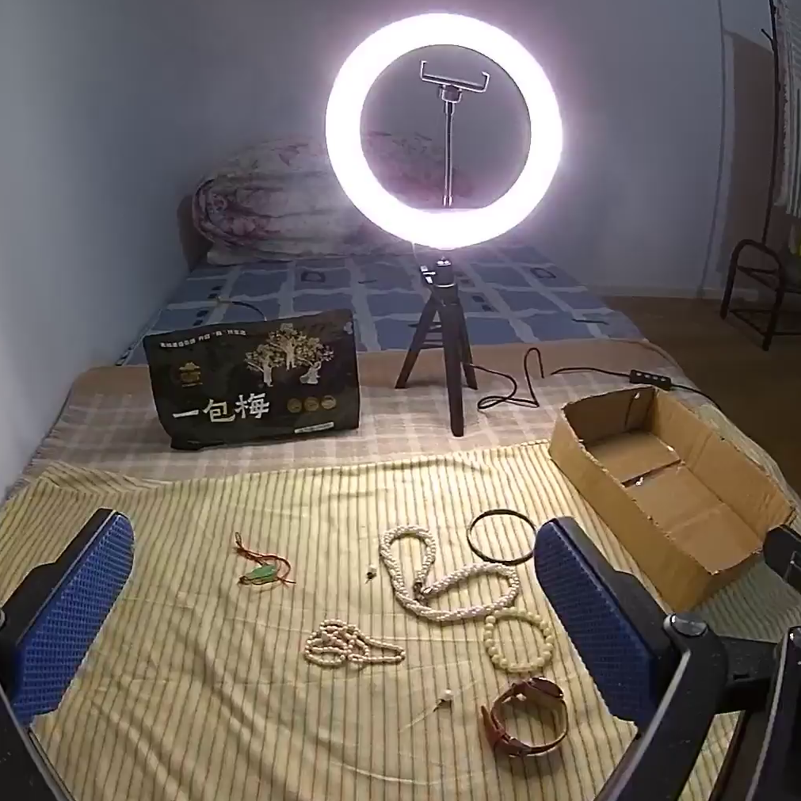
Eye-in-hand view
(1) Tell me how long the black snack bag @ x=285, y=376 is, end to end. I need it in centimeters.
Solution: Looks like 23.5 centimeters.
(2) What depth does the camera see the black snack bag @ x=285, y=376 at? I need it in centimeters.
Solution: Approximately 54.9 centimeters.
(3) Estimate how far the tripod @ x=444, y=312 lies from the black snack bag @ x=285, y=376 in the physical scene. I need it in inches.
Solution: It's about 7.8 inches.
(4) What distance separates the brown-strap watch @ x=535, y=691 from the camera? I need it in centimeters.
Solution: Looks like 26.6 centimeters.
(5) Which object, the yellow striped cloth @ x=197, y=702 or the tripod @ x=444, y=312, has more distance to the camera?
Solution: It's the tripod.
